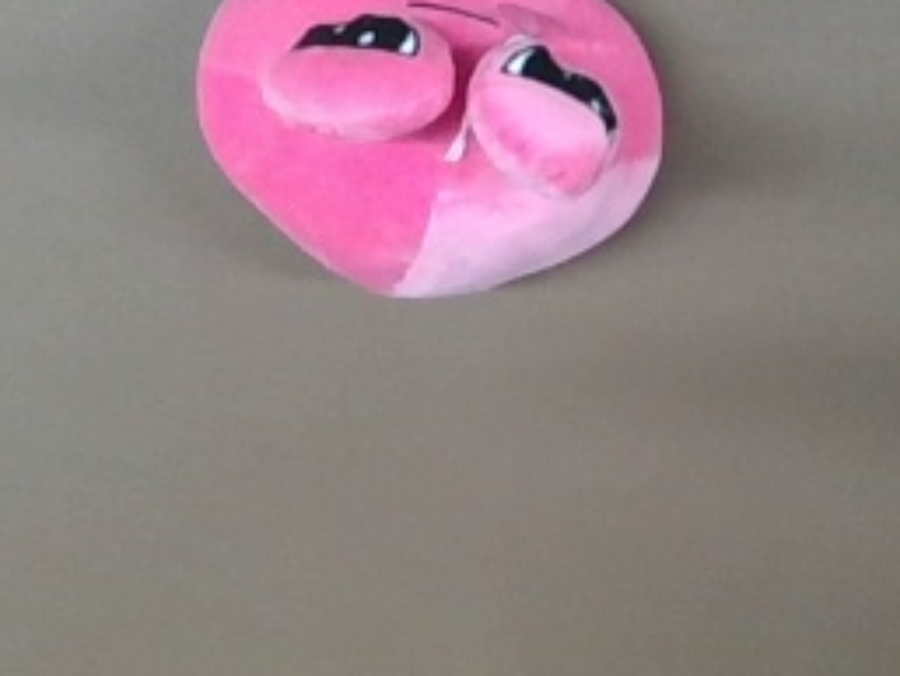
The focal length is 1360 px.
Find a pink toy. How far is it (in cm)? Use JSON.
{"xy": [432, 106], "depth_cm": 43.5}
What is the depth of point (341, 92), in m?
0.437
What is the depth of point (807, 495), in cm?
64.2
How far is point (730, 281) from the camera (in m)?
0.621
